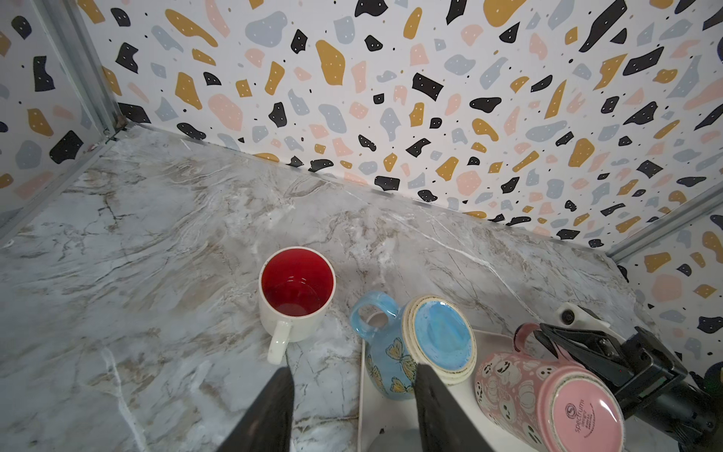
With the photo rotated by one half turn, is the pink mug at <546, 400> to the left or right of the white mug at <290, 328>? Left.
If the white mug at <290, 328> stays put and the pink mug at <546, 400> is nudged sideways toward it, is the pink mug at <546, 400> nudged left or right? Left.
